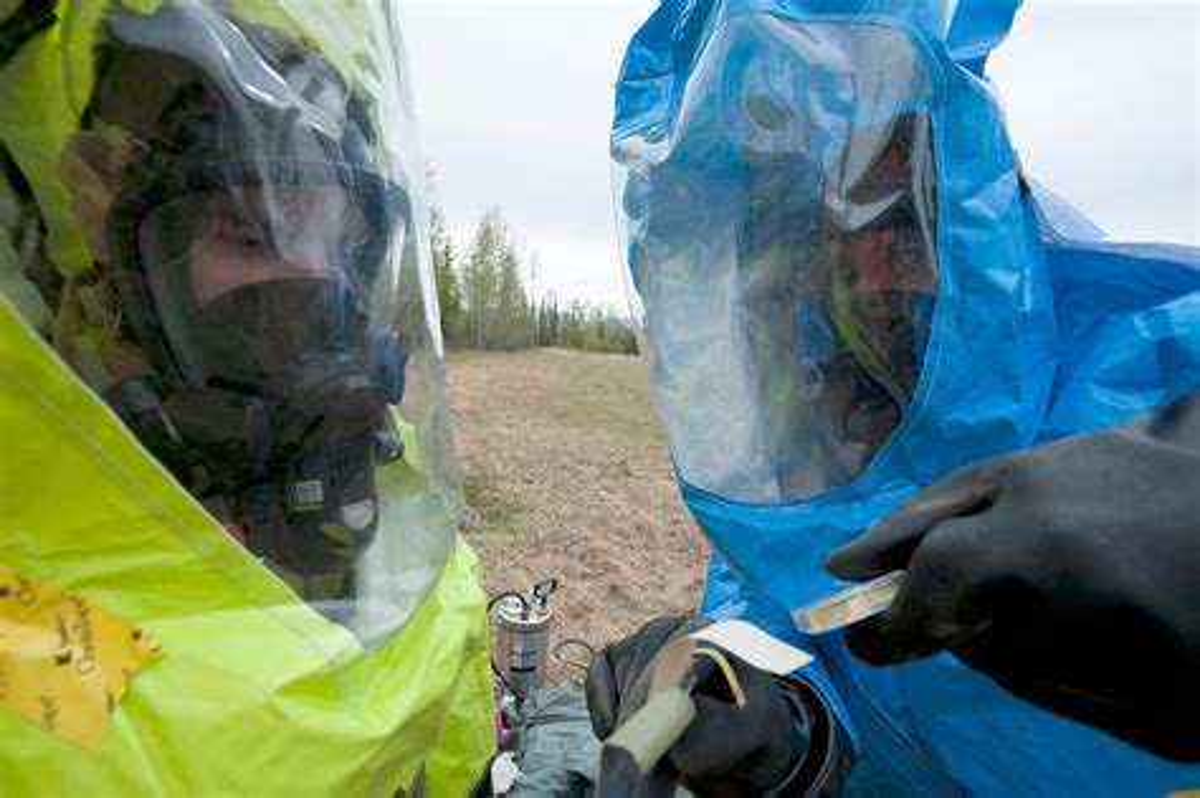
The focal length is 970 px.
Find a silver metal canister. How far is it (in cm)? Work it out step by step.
Pixel: (525, 639)
Endpoints: (520, 697), (535, 586)
Span in pixels = sqrt((535 - 520)^2 + (697 - 586)^2) = 112 px
Real span: about 22.0 cm
Distance = focal length * real span / span in pixels = 970 * 22.0 / 112 = 190.5 cm
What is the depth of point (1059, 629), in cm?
95.6
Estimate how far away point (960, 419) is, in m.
1.181
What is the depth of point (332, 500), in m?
1.073
